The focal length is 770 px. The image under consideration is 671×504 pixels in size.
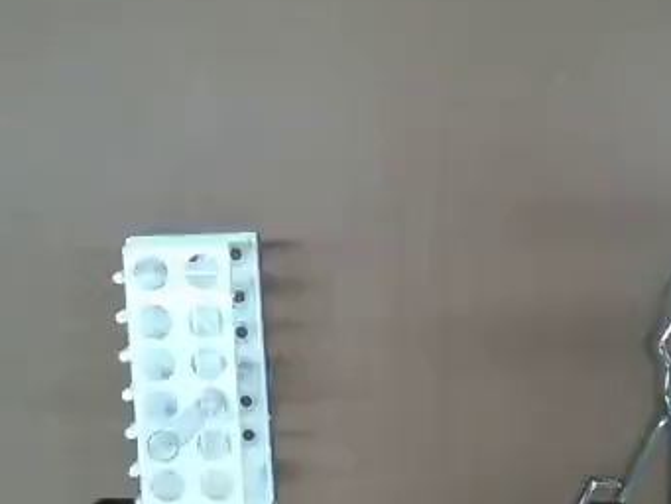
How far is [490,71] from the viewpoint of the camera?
56.7cm

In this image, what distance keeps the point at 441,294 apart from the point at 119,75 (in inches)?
11.65

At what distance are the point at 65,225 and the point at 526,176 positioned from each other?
0.357 m

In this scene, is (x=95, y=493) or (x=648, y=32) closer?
(x=648, y=32)

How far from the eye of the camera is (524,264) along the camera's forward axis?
1.901ft

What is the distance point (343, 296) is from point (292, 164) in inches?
4.27

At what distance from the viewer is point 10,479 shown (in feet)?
2.103

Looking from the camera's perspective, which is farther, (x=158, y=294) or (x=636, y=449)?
(x=636, y=449)

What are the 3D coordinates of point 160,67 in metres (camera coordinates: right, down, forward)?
(-0.130, -0.139, 0.592)

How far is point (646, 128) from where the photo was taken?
0.559m

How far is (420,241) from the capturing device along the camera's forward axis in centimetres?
58.6

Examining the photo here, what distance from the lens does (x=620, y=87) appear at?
558mm

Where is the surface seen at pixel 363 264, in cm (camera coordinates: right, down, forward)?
(2.2, 1.0, 59.2)

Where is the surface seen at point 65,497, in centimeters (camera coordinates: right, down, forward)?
(-21.8, 20.0, 63.8)

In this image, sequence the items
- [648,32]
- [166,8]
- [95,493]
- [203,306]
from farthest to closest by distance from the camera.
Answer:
[95,493]
[166,8]
[648,32]
[203,306]

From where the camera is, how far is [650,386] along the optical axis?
579 millimetres

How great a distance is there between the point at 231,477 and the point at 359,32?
332 mm

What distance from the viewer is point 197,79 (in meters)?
0.590

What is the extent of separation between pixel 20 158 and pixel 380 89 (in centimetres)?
28.2

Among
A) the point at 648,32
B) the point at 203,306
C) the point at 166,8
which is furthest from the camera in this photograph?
the point at 166,8

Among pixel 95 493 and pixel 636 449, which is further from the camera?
pixel 95 493

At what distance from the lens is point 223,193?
59.8 cm

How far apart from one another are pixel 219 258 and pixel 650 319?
0.330 metres
